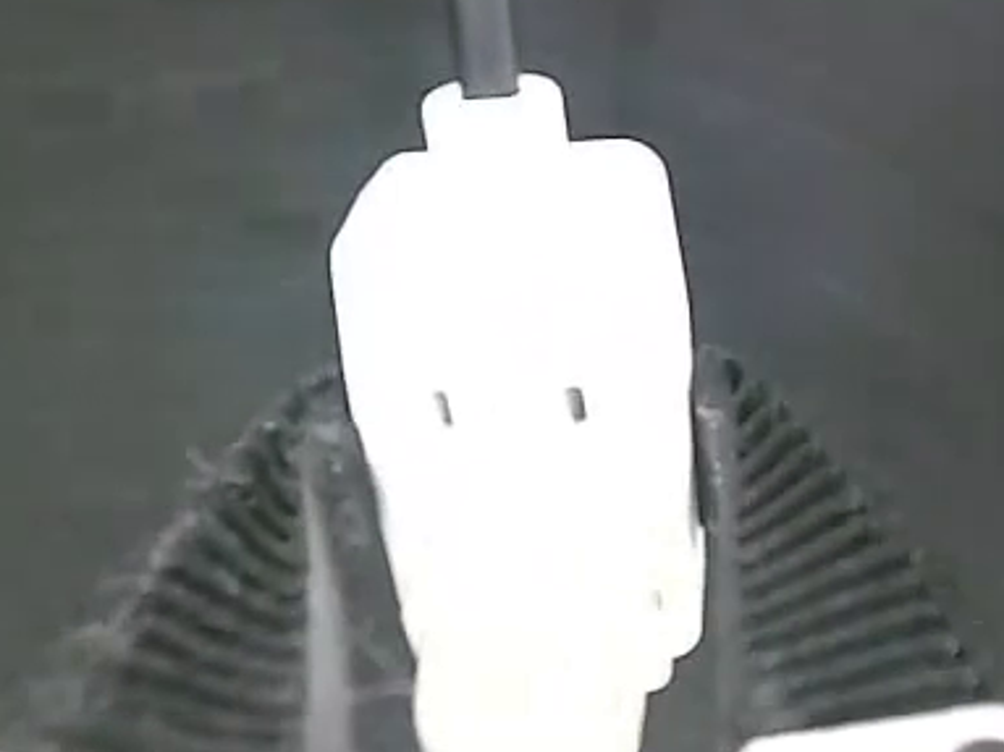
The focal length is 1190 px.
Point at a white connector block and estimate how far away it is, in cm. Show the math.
Location: (507, 273)
Edge pixels: (380, 499), (689, 460)
Size in pixels = √((689 − 380)² + (499 − 460)²) = 311 px
Real size ≈ 2.9 cm
Distance from the camera = focal length × real size ÷ size in pixels = 1190 × 2.9 ÷ 311 = 11.1 cm
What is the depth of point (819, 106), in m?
0.148
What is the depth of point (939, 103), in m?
0.151
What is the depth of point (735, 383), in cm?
12.2
